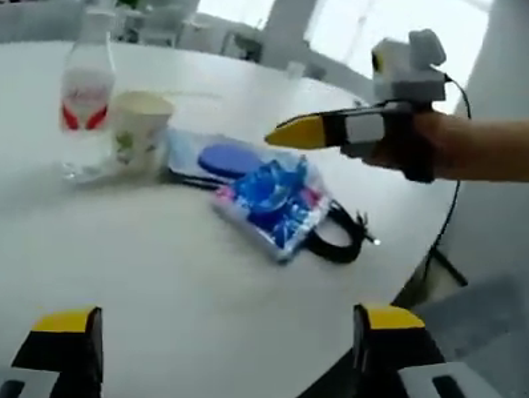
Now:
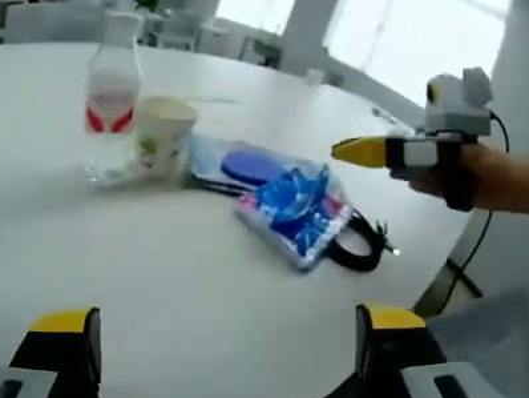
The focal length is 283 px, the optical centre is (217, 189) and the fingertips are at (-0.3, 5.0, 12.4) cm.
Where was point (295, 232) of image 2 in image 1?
[273, 224]
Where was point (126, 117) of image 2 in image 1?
[101, 114]
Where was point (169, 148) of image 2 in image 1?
[145, 143]
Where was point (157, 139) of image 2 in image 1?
[133, 134]
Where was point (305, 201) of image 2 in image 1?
[282, 193]
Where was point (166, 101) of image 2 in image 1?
[142, 96]
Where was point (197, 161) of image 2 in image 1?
[174, 156]
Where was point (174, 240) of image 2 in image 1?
[152, 234]
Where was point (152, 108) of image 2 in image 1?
[127, 104]
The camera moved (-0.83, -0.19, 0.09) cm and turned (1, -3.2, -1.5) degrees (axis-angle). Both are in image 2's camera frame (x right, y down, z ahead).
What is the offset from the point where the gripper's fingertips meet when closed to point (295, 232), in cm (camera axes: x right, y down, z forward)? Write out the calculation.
Match in image 1: (273, 224)
Lens distortion: small
With the camera's turn undone = (273, 224) rotated by (-1, 3.2, 1.5) degrees = (289, 231)
Parallax in x = 289 - 295 = -6 px, too small to triangulate
Depth by eye ~ 28.7 cm
Right of the camera ~ 8.1 cm
Down from the camera ~ 4.4 cm
Offset = (right, down, depth) - fingertips = (8.1, 4.4, 28.7) - (-0.3, 5.0, 12.4) = (8.4, -0.6, 16.3) cm
If I closed now, would that point be between the fingertips? no
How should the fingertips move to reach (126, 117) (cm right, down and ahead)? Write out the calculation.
Match in image 1: (101, 114)
Lens distortion: too large to triangulate
Depth by eye ~ 25.6 cm
Right of the camera ~ -8.7 cm
Down from the camera ~ -6.9 cm
Offset = (right, down, depth) - fingertips = (-8.7, -6.9, 25.6) - (-0.3, 5.0, 12.4) = (-8.4, -11.9, 13.2) cm
If I closed now, would that point be between the fingertips? no
